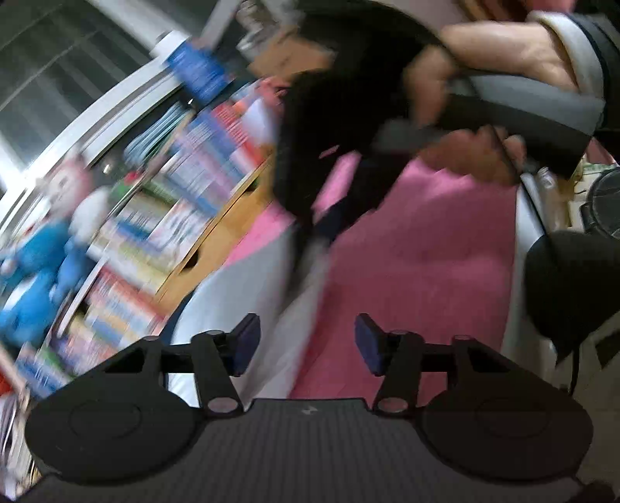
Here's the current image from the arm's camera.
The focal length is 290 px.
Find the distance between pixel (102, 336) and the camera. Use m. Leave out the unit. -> 0.498
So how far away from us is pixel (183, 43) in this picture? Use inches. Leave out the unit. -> 22.8
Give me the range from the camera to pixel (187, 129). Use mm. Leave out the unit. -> 659
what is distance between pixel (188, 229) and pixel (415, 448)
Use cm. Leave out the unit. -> 62.8
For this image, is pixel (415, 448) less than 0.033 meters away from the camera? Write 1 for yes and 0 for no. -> 0
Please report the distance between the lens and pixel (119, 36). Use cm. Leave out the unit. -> 70.2
